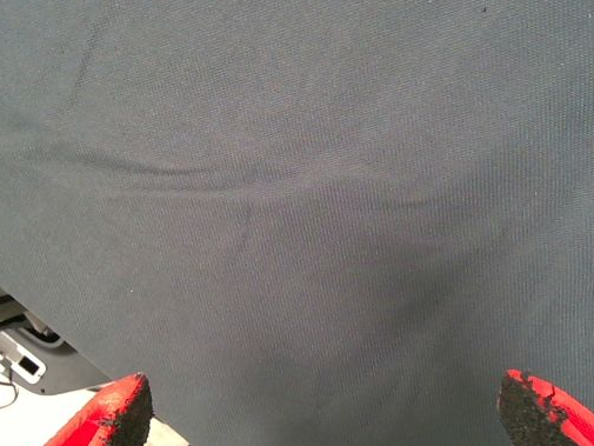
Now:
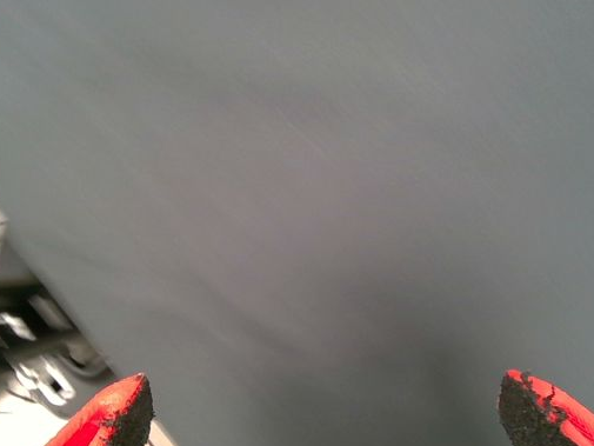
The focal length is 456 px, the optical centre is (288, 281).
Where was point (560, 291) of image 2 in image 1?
[401, 13]
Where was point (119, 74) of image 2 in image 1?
out of view
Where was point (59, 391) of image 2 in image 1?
[33, 369]
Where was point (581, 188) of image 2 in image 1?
out of view
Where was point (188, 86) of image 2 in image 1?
out of view
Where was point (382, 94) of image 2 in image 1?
out of view
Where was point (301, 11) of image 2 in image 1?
out of view
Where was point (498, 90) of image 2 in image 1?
out of view
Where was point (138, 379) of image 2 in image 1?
on the gripper
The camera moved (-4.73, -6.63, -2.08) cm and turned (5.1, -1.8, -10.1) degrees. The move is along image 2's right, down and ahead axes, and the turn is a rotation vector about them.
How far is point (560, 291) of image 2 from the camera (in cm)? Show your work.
In image 1: (401, 13)
Lens distortion: small
With the camera's turn undone = (401, 13) rotated by (-5.1, 1.8, 10.1) degrees = (451, 86)
Parallax in y = 86 - 291 = -205 px
Pixels from centre = 86 - 281 = -195 px
Depth = (focal length · move down - pixels from centre · move ahead) / parallax = (456 · (-6.63) - (-195) · (-2.08)) / (-205) = (-3023.28 - 405.6) / (-205) = -3428.88 / (-205) = 16.7 cm
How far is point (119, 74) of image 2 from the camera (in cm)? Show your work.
In image 1: out of view, so can't triangulate
Estimated depth ≈ 18.3 cm
